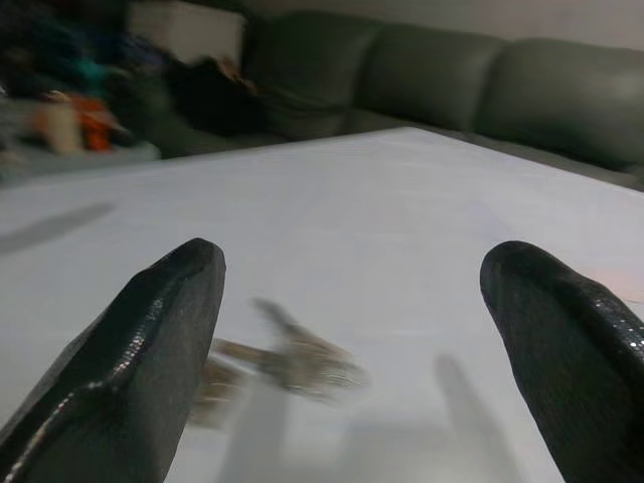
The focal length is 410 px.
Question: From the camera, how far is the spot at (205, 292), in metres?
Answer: Roughly 0.086 m.

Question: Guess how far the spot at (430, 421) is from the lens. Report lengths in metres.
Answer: Roughly 0.174 m.

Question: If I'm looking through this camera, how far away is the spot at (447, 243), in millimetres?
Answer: Roughly 342 mm.

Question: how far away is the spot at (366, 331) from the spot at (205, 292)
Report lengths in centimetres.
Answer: Roughly 14.6 cm.

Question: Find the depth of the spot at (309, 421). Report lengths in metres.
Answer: Roughly 0.165 m.

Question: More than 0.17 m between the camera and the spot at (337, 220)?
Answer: Yep.

